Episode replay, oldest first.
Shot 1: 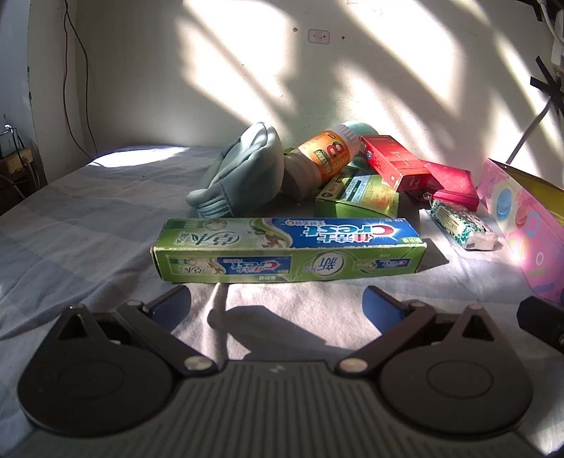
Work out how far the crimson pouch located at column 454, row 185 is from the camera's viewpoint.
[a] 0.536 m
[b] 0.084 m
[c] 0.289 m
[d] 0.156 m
c
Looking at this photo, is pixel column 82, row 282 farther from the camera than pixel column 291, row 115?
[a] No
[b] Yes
a
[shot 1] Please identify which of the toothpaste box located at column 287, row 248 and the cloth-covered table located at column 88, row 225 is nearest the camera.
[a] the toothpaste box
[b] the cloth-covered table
a
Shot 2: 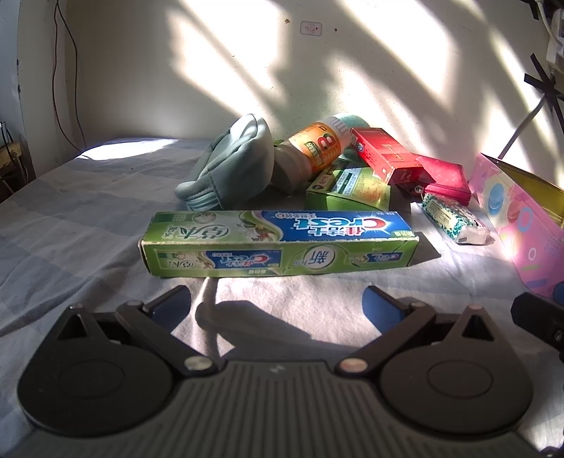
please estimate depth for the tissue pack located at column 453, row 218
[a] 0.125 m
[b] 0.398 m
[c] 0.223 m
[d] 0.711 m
c
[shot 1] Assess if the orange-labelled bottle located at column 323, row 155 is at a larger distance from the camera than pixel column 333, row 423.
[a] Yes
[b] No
a
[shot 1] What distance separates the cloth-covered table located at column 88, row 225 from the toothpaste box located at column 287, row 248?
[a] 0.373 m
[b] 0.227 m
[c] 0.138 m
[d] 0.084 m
b
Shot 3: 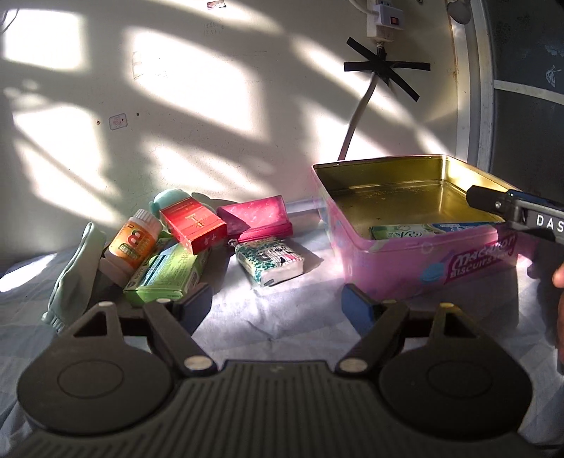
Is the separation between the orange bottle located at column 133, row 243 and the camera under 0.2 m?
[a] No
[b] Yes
a
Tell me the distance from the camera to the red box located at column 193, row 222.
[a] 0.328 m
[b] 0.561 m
a
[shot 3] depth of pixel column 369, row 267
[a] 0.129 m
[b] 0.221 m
b
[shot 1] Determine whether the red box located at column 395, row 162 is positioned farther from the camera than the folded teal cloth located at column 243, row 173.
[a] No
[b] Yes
b
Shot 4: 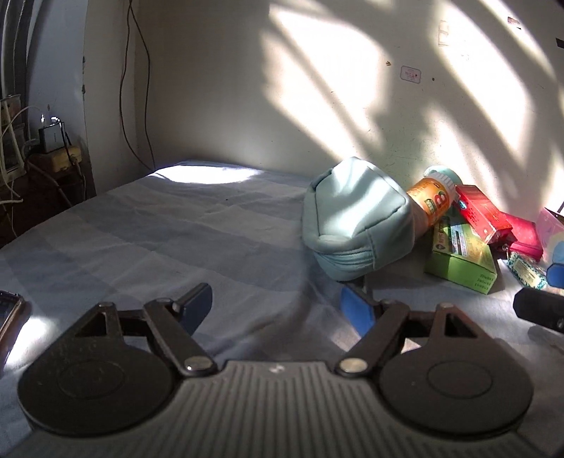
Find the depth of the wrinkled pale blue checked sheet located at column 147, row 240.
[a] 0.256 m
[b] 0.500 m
a
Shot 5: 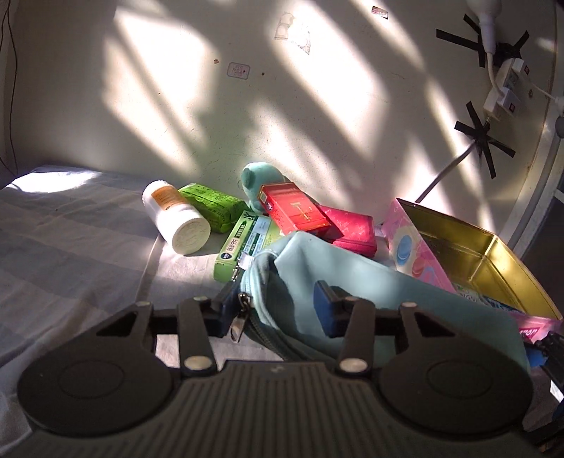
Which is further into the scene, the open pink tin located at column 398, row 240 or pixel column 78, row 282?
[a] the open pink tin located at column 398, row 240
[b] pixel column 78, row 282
a
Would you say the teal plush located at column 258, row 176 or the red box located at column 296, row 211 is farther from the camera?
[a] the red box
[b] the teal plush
b
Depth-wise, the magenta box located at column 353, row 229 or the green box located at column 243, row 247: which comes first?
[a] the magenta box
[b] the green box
b
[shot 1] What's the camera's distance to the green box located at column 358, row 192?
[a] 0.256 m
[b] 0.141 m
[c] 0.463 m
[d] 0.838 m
a
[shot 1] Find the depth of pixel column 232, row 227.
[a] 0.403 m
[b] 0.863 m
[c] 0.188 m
c
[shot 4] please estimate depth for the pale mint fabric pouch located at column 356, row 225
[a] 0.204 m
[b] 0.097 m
a
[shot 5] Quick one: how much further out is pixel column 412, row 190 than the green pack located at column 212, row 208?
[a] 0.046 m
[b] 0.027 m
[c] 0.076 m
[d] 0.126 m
d
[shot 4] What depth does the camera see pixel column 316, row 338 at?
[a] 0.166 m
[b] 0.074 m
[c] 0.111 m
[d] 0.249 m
a
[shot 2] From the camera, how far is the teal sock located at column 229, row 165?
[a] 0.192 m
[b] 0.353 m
a
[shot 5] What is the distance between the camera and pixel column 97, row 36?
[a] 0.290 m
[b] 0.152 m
a
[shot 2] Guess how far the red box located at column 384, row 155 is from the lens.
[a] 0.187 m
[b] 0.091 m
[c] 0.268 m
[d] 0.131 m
c
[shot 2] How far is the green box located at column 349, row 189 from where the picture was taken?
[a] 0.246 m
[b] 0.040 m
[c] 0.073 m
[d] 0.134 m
a
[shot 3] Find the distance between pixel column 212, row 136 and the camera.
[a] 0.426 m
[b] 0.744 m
a
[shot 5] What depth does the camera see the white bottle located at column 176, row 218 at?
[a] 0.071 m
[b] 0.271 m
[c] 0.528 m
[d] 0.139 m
b
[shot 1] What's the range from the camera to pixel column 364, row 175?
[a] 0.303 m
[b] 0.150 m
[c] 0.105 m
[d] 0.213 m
a
